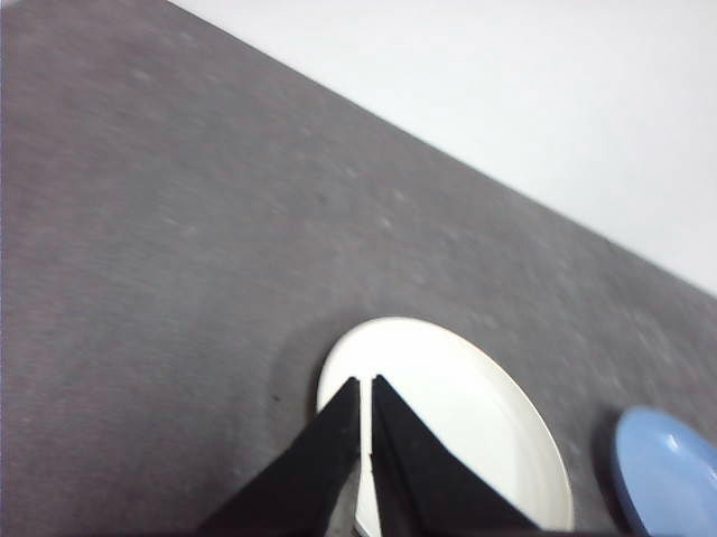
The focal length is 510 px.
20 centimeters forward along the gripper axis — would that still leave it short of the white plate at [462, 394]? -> Yep
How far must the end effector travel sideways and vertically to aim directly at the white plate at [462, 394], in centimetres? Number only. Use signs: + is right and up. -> +8, -17
